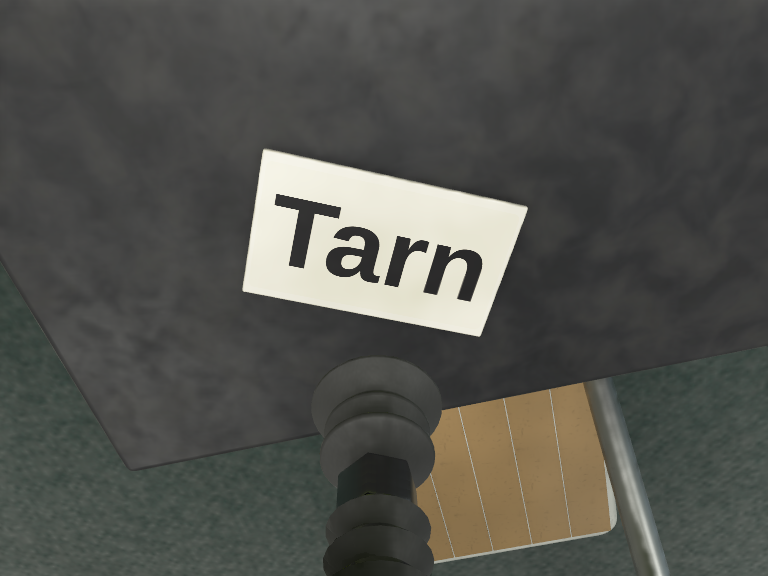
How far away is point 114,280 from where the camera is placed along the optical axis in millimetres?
511

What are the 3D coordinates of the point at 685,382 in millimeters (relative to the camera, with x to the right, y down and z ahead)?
(706, 221, 1503)

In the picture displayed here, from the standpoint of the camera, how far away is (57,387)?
4.859 ft

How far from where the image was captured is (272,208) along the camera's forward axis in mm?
477

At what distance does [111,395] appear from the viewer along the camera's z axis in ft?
1.86

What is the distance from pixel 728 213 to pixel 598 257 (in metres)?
0.10

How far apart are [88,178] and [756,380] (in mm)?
1531

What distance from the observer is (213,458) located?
159.8 cm

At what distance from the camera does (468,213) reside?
0.48 metres

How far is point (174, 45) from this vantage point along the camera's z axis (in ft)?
1.39

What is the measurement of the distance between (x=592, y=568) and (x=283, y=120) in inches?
70.34

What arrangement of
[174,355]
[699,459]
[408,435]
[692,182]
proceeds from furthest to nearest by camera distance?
[699,459] > [174,355] > [692,182] > [408,435]

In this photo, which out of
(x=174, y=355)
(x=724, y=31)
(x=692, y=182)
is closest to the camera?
(x=724, y=31)

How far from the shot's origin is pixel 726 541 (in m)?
1.78

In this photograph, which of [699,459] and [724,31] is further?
[699,459]

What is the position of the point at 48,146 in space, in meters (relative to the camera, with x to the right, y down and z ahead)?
(-0.239, -0.101, 0.456)

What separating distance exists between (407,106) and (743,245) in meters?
0.29

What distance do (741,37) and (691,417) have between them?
4.358 feet

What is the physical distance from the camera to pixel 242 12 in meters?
0.41

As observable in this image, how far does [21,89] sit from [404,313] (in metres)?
0.32

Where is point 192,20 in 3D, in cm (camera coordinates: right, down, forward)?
(-12.4, -17.4, 41.7)
